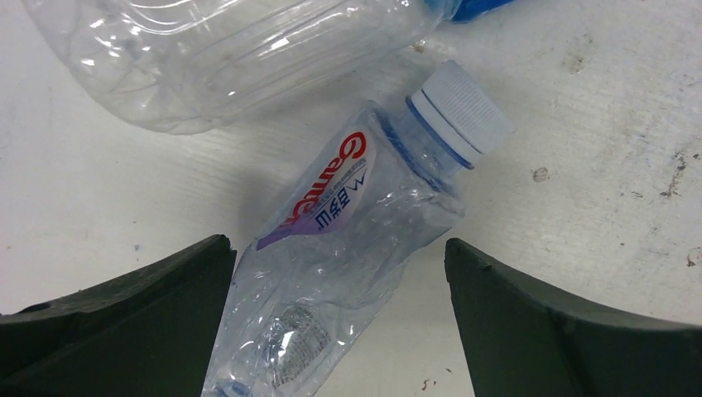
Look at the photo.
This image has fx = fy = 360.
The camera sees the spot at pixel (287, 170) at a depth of 15.5cm.
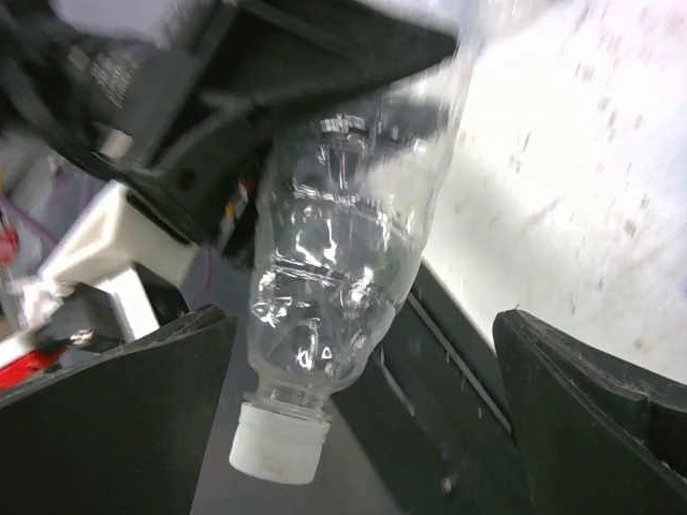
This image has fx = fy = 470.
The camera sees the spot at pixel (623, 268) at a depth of 37.5cm.
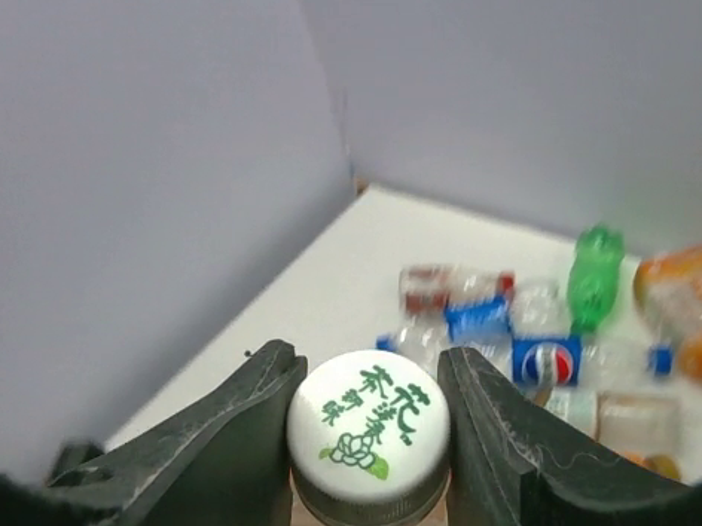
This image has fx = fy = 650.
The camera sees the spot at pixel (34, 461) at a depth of 80.2cm.
